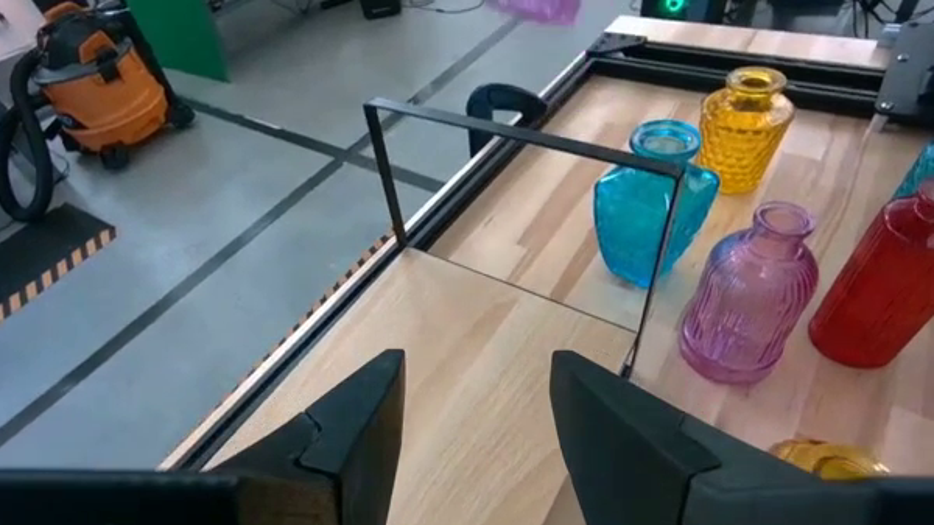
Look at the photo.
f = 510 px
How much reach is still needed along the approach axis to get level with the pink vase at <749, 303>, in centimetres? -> Approx. 18.7 cm.
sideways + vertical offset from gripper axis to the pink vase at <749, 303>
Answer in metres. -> The gripper should go 0.178 m to the right and 0.059 m down.
